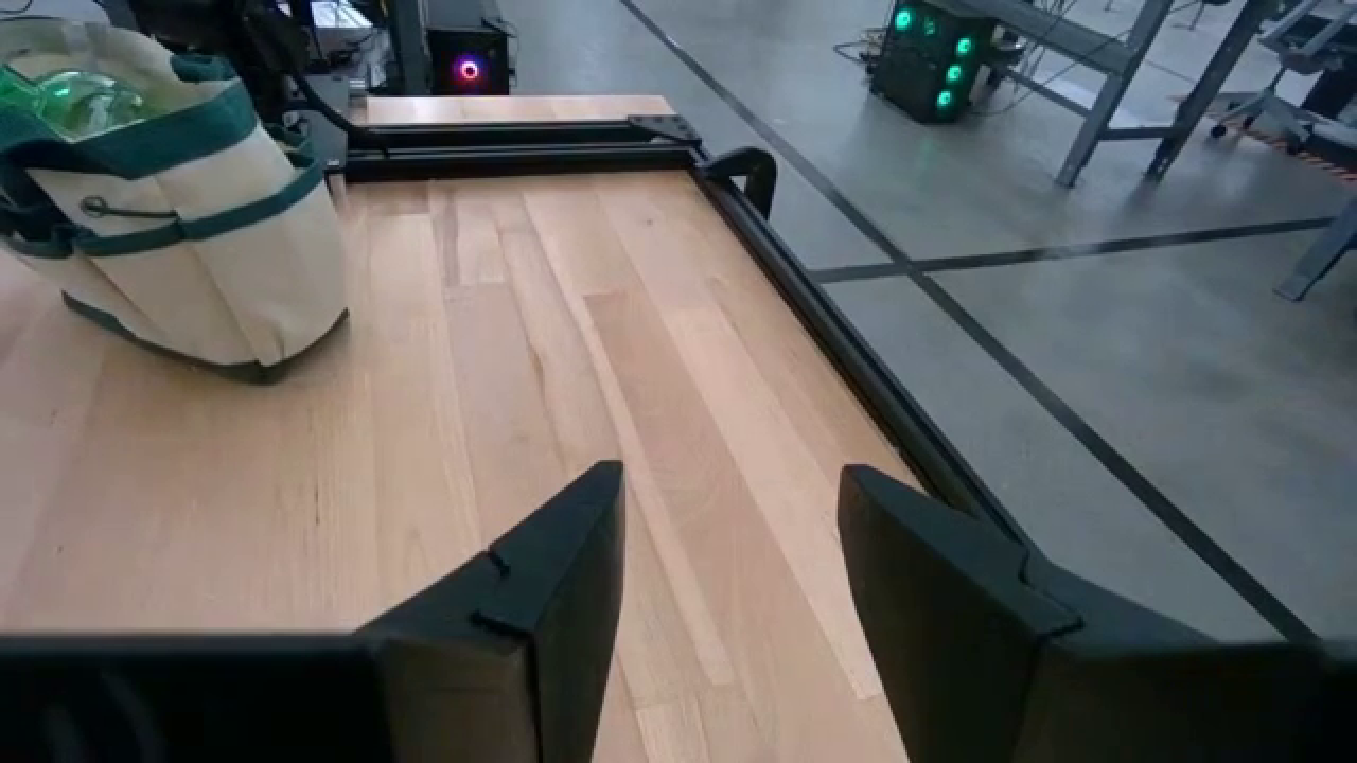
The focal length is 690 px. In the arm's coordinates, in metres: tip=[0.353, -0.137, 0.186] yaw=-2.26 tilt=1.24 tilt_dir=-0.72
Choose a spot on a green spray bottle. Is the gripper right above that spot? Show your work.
Green spray bottle: pixel (75, 96)
Where the gripper would land: below the picture
Error right in the picture: about -0.285 m
Error up in the picture: about 0.252 m
Picture right, in the arm's axes = (cos(yaw), sin(yaw)) = (cos(-2.26), sin(-2.26)) = (-0.636, -0.772)
Picture up, in the arm's axes = (-sin(yaw), cos(yaw)) = (0.772, -0.636)
Move = error right * picture right + error up * picture up = -0.285 * (-0.636, -0.772) + 0.252 * (0.772, -0.636) = (0.376, 0.060) m
New position = tip + move = (0.353, -0.137) + (0.376, 0.060) = (0.729, -0.077) m
Distance to move = sqrt(0.376^2 + 0.060^2) = 0.381 m
Lined up (within 0.02 m)? 0.381 >= 0.02, so no
